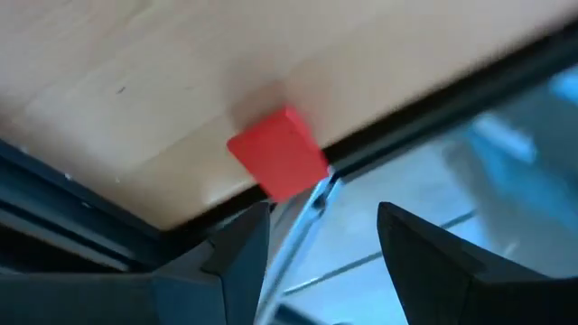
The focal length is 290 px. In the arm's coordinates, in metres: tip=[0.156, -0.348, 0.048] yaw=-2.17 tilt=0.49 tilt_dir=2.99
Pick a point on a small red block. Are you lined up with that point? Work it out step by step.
Small red block: at (277, 154)
Where the gripper would land: (295, 152)
Error right in the picture ~ -0.007 m
Error up in the picture ~ -0.001 m
Picture right, in the arm's axes = (cos(yaw), sin(yaw)) = (cos(-2.17), sin(-2.17)) = (-0.564, -0.826)
Picture up, in the arm's axes = (-sin(yaw), cos(yaw)) = (0.826, -0.564)
Move = error right * picture right + error up * picture up = -0.007 * (-0.564, -0.826) + (-0.001) * (0.826, -0.564) = (0.003, 0.006) m
Target = tip + move = (0.156, -0.348) + (0.003, 0.006) = (0.159, -0.342) m
Length of the move = sqrt(0.003**2 + 0.006**2) = 0.007 m
Lined up (within 0.02 m)? 0.007 < 0.02, so yes
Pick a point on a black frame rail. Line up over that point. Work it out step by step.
Black frame rail: at (432, 106)
Where the gripper would land: (295, 152)
Error right in the picture ~ 0.073 m
Error up in the picture ~ 0.008 m
Picture right, in the arm's axes = (cos(yaw), sin(yaw)) = (cos(-2.17), sin(-2.17)) = (-0.564, -0.826)
Picture up, in the arm's axes = (-sin(yaw), cos(yaw)) = (0.826, -0.564)
Move = error right * picture right + error up * picture up = 0.073 * (-0.564, -0.826) + 0.008 * (0.826, -0.564) = (-0.035, -0.065) m
Target = tip + move = (0.156, -0.348) + (-0.035, -0.065) = (0.121, -0.413) m
Length of the move = sqrt((-0.035)**2 + (-0.065)**2) = 0.074 m
Lined up before moving (within 0.02 m)? 0.074 >= 0.02, so no
